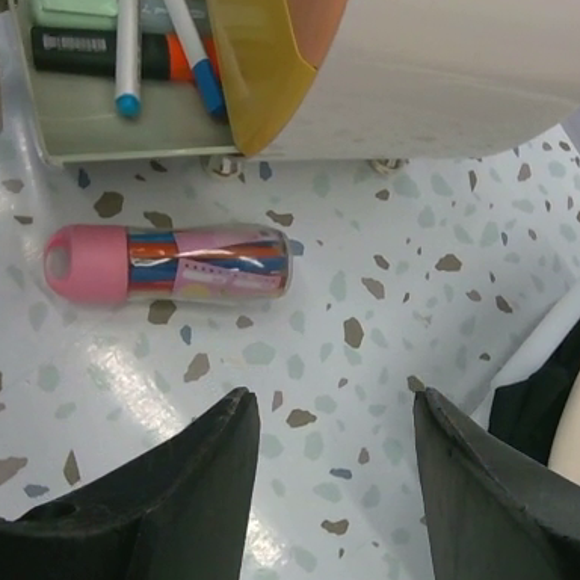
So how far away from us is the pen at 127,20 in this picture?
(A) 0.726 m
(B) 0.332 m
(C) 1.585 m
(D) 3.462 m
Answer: B
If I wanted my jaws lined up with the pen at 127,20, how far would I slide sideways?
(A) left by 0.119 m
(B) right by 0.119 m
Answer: A
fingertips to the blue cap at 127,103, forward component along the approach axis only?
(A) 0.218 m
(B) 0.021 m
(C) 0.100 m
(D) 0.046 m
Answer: A
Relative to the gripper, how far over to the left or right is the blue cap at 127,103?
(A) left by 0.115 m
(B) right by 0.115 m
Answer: A
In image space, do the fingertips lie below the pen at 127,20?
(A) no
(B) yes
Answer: B
